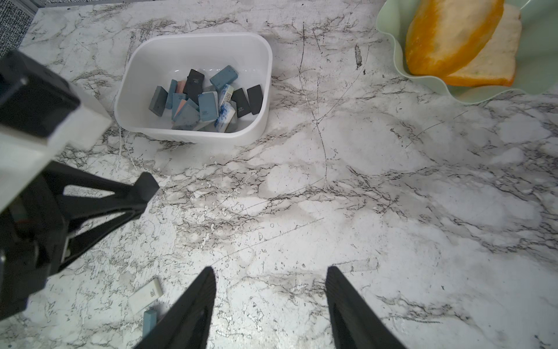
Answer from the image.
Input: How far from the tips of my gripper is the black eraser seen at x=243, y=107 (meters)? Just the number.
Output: 0.288
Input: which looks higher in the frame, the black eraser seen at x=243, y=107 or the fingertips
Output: the black eraser seen at x=243, y=107
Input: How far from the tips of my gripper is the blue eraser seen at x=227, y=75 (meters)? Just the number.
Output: 0.339
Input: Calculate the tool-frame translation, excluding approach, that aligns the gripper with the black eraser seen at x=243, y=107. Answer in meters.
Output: left: 0.053, then up: 0.026
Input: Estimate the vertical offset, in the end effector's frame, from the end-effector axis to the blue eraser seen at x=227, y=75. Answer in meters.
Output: up: 0.071
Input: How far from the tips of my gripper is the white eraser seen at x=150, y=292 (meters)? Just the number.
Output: 0.288
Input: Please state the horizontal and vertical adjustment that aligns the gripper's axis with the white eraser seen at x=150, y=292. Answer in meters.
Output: left: 0.180, then down: 0.192
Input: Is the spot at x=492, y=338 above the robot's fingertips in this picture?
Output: no
